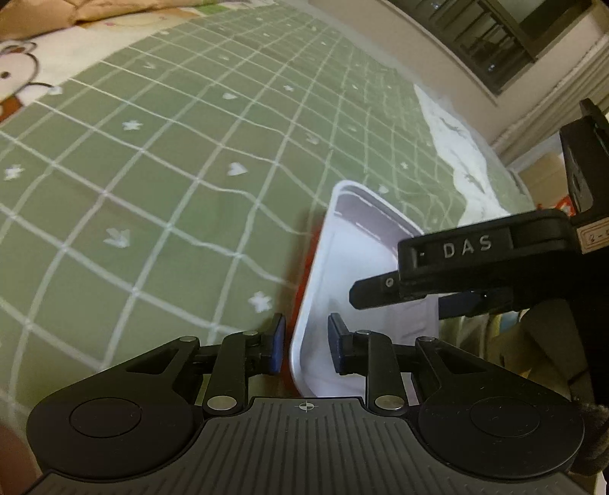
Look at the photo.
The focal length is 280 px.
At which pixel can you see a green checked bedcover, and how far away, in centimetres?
<152, 182>, 17.0 centimeters
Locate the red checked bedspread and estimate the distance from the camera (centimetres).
not visible
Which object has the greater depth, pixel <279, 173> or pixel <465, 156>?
pixel <465, 156>
